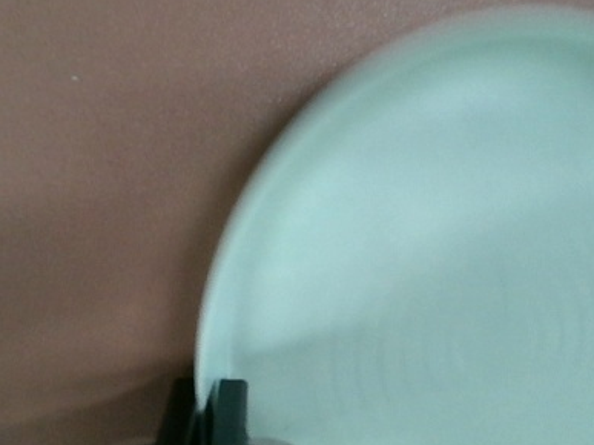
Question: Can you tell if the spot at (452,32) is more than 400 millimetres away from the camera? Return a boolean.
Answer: false

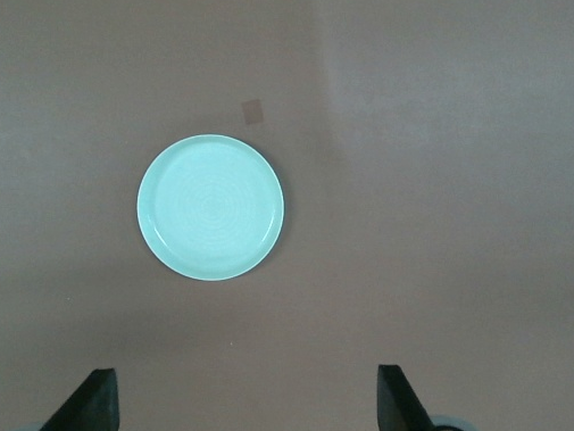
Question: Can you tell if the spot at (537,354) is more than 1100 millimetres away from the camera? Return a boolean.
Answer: false

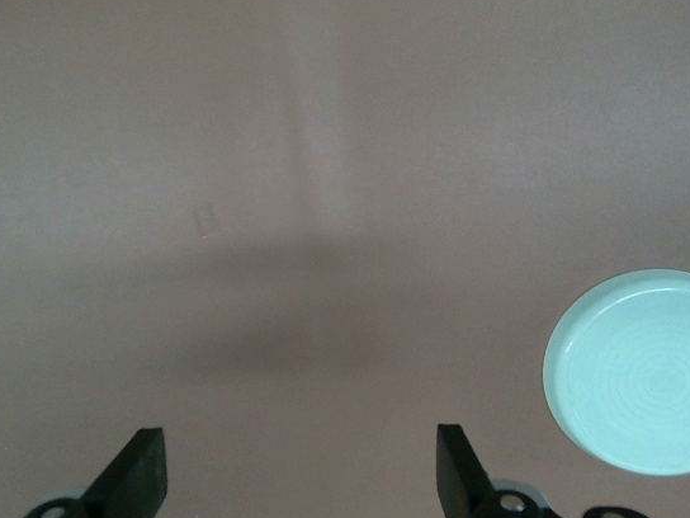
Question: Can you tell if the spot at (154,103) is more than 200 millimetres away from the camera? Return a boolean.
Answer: true

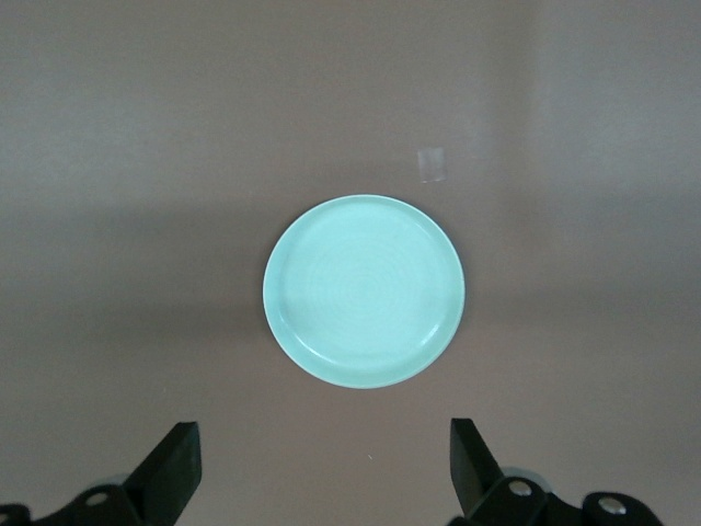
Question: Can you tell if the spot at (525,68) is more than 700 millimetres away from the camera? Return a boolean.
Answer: false

